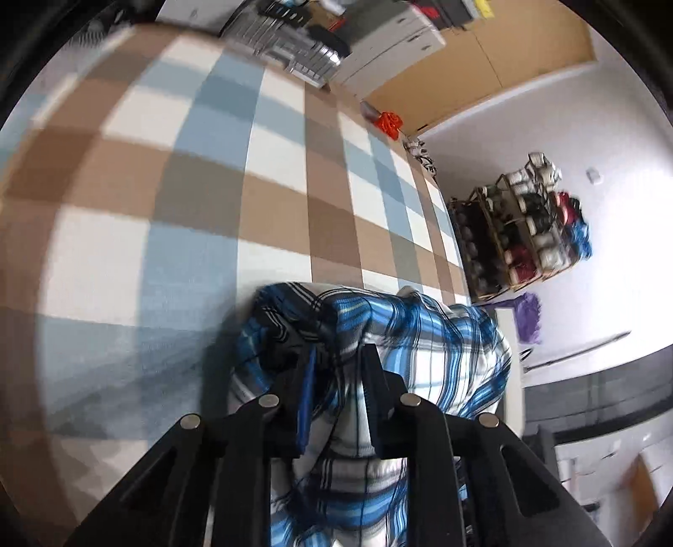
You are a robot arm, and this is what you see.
**Which is the closer of the two, the spot at pixel (x=246, y=318) or the spot at pixel (x=191, y=329)? Reply in plain English.**
In this photo, of the spot at pixel (x=246, y=318) and the spot at pixel (x=191, y=329), the one closer to the camera is the spot at pixel (x=191, y=329).

**Range to the spot at pixel (x=185, y=229) (cm)? Reply in plain English.**
From the viewpoint of this photo, the spot at pixel (x=185, y=229) is 13.9 centimetres away.

**Which is at a greater distance from the camera, the spot at pixel (x=245, y=376) or the spot at pixel (x=265, y=219)? Reply in plain English.**
Out of the spot at pixel (x=245, y=376) and the spot at pixel (x=265, y=219), the one further from the camera is the spot at pixel (x=265, y=219).

**Guess how far the spot at pixel (x=253, y=163) is from the lens. Measure in cm. Reply in plain English.**
The spot at pixel (x=253, y=163) is at a depth of 19.5 centimetres.

**Please give distance of the spot at pixel (x=115, y=252) from the spot at pixel (x=253, y=163). Measure in cm. Reply in plain English.**
The distance from the spot at pixel (x=115, y=252) to the spot at pixel (x=253, y=163) is 13.5 centimetres.

**Distance from camera to the spot at pixel (x=115, y=252): does it exceed 4 centimetres? Answer yes or no.**
Yes.

**Please give distance of the spot at pixel (x=191, y=329) from the spot at pixel (x=265, y=219). Measure in cm. Reply in plain English.**
The segment joining the spot at pixel (x=191, y=329) and the spot at pixel (x=265, y=219) has a length of 9.9 centimetres.

